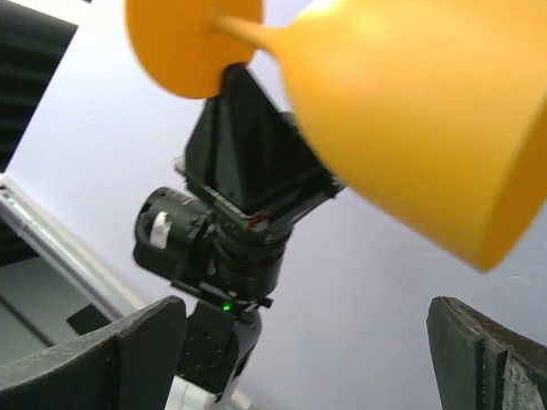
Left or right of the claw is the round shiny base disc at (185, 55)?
left
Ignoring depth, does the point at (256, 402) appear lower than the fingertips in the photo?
yes
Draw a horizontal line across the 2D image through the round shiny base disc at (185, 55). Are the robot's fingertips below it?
yes
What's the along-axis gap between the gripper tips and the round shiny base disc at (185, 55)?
around 12.0 cm
